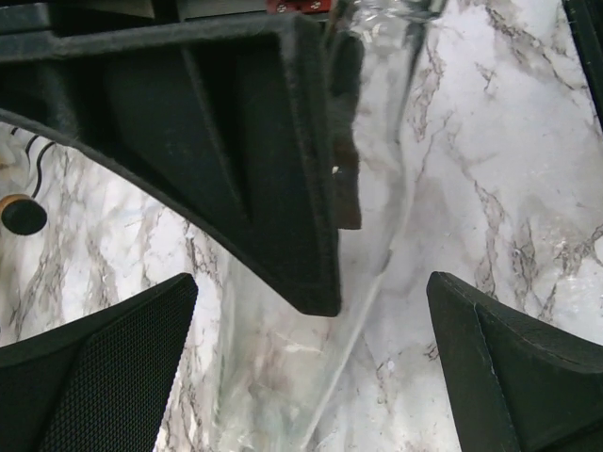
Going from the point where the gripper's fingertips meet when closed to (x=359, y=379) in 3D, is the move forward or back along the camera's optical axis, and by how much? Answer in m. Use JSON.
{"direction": "forward", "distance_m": 0.111}

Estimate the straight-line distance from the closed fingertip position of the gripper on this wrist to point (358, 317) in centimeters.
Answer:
13.5

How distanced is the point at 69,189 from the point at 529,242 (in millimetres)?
418

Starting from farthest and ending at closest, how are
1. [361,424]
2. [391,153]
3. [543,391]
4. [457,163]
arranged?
[391,153] → [457,163] → [361,424] → [543,391]

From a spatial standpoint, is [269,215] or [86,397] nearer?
[86,397]

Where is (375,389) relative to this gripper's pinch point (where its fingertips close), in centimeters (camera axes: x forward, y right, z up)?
(10.5, 4.3, -8.3)

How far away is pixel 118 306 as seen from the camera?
0.353 ft

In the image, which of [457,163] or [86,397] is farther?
[457,163]

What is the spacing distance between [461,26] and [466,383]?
294 mm

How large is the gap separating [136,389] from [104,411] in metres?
0.015

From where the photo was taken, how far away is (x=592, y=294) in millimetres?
223

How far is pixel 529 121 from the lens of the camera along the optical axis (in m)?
0.268

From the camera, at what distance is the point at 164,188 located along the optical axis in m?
0.107

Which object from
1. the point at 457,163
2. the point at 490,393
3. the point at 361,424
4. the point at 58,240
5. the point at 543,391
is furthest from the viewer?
the point at 58,240

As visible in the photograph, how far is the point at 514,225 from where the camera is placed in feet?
0.824

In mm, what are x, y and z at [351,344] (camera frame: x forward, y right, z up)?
(269, 34, -79)

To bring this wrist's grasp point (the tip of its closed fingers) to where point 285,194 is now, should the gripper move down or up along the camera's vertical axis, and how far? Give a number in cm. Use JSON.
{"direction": "up", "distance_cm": 2.8}

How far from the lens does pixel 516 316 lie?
97 millimetres

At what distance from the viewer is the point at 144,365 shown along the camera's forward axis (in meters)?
0.109

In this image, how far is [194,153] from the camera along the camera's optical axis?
100 mm

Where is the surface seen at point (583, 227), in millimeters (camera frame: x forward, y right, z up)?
(235, 172, -1)

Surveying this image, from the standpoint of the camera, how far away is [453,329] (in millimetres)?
119

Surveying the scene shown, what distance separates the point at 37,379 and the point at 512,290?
0.798 feet

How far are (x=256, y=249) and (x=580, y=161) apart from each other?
23.8 centimetres

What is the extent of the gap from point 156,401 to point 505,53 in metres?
0.312

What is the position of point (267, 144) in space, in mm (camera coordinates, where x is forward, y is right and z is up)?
(97, -8, 19)

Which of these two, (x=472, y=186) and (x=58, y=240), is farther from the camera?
(x=58, y=240)
